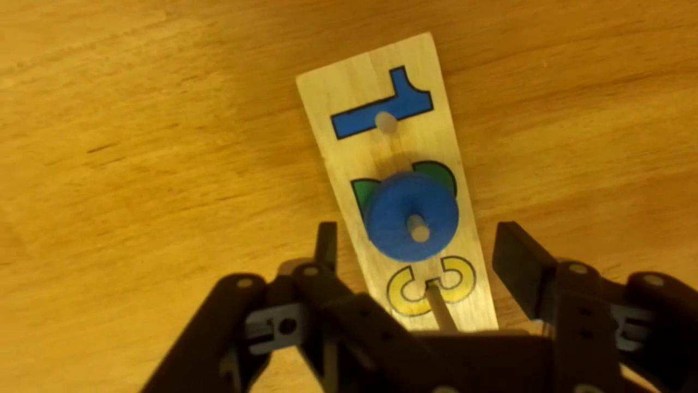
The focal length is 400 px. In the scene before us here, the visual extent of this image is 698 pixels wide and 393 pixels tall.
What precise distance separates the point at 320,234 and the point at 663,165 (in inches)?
6.18

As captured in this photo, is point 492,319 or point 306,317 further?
point 492,319

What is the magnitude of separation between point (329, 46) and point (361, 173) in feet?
0.171

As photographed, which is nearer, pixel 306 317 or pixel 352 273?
pixel 306 317

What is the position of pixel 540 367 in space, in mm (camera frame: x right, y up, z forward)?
(41, -36, 85)

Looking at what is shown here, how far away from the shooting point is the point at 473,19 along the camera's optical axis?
0.155m

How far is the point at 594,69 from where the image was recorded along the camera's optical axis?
0.536ft

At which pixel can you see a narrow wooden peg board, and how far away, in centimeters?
[355, 158], 16.6 centimeters

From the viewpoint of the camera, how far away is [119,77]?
0.155 m

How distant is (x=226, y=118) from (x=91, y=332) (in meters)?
0.125

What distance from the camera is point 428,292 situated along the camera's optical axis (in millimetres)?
185

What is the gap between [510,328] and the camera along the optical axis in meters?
0.201

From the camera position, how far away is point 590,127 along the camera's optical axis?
0.172 meters

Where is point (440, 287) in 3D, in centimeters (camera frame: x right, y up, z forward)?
(4.2, -4.1, 18.6)

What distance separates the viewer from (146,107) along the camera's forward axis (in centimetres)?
15.9

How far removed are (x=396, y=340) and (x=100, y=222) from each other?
0.150m

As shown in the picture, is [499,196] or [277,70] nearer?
[277,70]

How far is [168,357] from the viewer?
0.277 feet

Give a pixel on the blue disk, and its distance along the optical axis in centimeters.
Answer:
(390, 218), 16.2 centimeters
